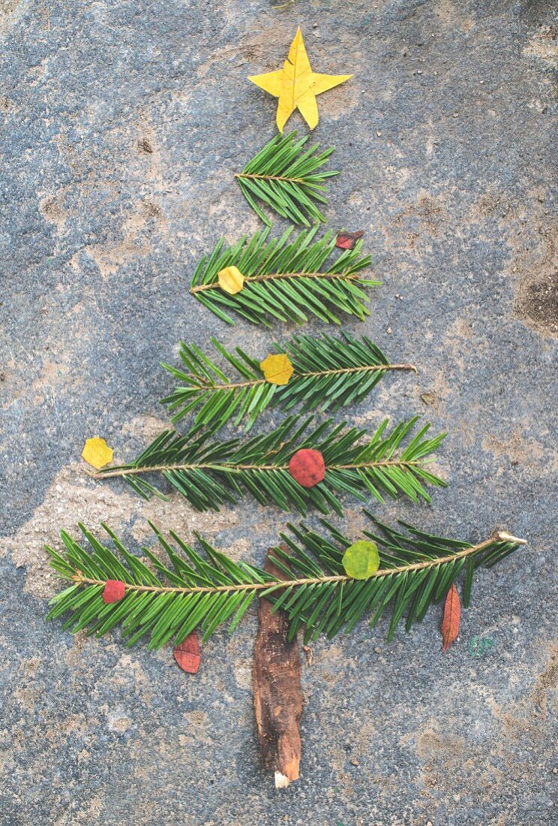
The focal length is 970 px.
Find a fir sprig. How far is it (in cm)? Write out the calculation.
Location: (238, 584)
Edge pixels: (50, 604), (523, 541)
Apparent size = √((523 - 50)² + (604 - 541)²) = 477 px
Actual size ≈ 19.9 cm
Distance = focal length × actual size / apparent size = 970 × 19.9 / 477 = 40.5 cm
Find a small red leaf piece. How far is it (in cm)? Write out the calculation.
Location: (451, 618)
Edge pixels: (446, 650), (454, 585)
Apparent size = √((454 - 446)² + (650 - 585)²) = 65 px
Actual size ≈ 2.8 cm
Distance = focal length × actual size / apparent size = 970 × 2.8 / 65 = 41.8 cm
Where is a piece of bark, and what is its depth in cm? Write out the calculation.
Location: (277, 690)
Edge pixels: (268, 553), (282, 787)
Apparent size = √((282 - 268)² + (787 - 553)²) = 234 px
Actual size ≈ 9.9 cm
Distance = focal length × actual size / apparent size = 970 × 9.9 / 234 = 41.0 cm
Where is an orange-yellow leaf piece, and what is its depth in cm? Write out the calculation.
Location: (297, 85)
Edge pixels: (281, 131), (300, 30)
Apparent size = √((300 - 281)² + (131 - 30)²) = 103 px
Actual size ≈ 4.5 cm
Distance = focal length × actual size / apparent size = 970 × 4.5 / 103 = 42.4 cm
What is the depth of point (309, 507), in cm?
41.6
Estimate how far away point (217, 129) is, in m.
0.423
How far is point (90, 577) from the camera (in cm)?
40.9
